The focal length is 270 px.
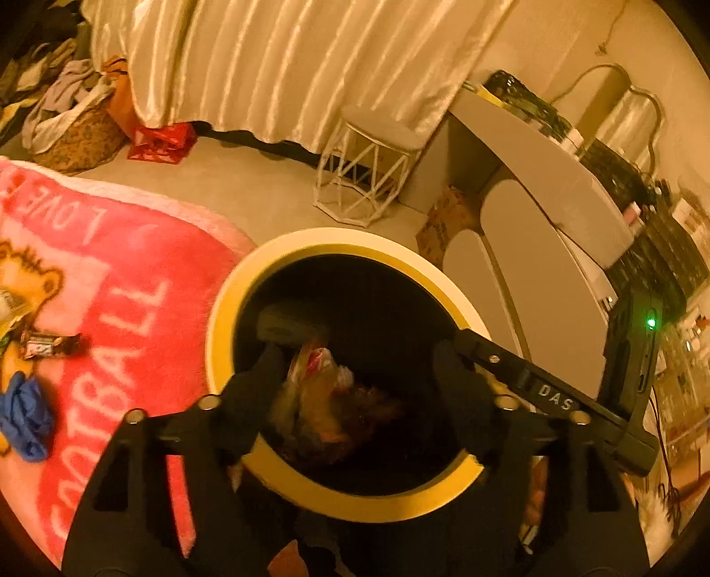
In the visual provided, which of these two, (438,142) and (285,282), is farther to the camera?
(438,142)

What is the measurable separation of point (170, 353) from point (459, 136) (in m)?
1.373

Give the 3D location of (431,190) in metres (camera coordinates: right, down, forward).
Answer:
(0.407, -0.494, 1.366)

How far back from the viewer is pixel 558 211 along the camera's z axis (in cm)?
43.3

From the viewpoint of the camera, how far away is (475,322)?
27.8cm

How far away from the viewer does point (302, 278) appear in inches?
10.64

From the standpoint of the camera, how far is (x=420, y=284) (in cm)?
30.4

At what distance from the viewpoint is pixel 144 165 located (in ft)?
2.968

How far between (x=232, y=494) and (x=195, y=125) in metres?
1.565

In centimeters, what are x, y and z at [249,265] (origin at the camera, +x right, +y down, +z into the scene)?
(-8.5, -1.4, 20.9)

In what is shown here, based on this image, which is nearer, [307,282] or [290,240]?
[290,240]

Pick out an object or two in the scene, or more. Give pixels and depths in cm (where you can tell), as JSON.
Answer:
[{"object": "dark candy-bar wrapper", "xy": [51, 345]}, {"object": "white wire-frame stool", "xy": [368, 173]}, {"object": "yellow-rimmed bin", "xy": [222, 311], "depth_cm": 17.4}, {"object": "crumpled plastic wrapper", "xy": [315, 382]}, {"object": "blue crumpled glove", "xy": [25, 417]}]

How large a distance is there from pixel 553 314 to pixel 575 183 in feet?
0.890

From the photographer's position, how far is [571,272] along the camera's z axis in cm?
38.6

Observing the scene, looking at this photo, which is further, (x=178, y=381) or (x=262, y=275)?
(x=262, y=275)

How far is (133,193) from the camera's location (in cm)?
22.2

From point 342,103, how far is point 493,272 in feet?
3.139

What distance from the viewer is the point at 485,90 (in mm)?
831
